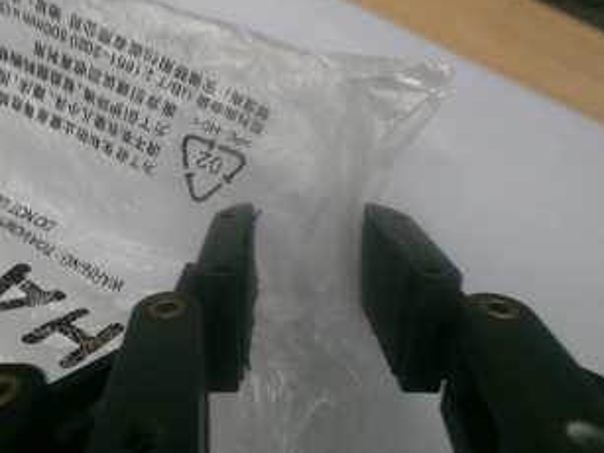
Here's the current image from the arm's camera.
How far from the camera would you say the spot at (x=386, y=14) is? around 196 mm
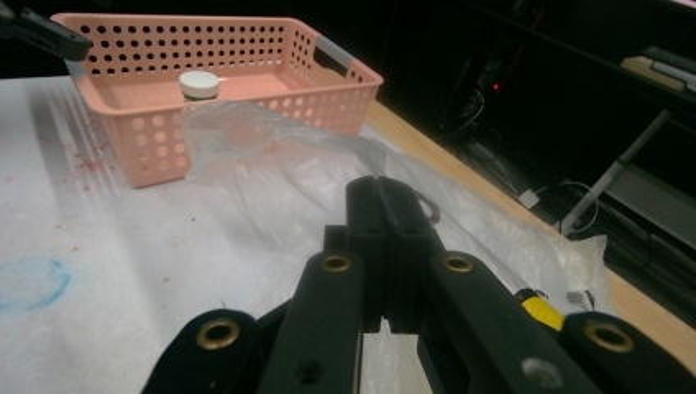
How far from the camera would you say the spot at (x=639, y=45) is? around 1410 mm
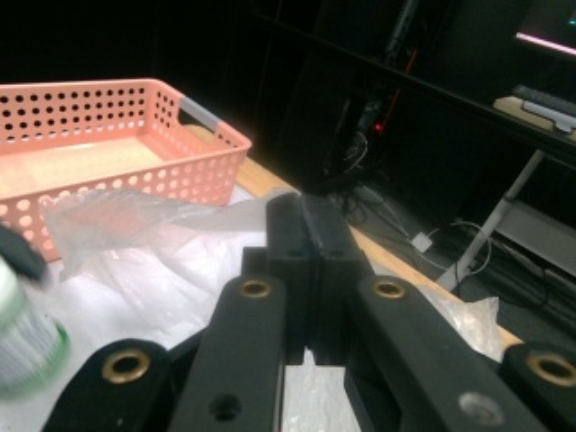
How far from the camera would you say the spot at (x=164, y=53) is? around 1216 mm
